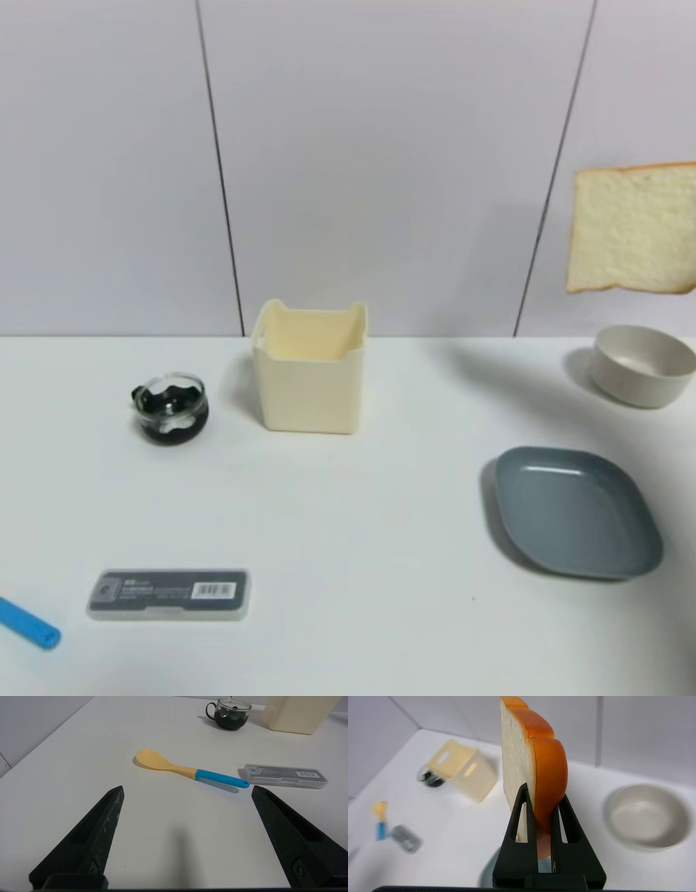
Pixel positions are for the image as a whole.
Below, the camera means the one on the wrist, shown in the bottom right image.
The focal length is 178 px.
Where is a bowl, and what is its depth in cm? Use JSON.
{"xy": [647, 818], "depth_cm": 33.2}
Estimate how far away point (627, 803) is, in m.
0.344
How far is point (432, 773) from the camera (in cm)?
54.9
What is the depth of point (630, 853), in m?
0.322
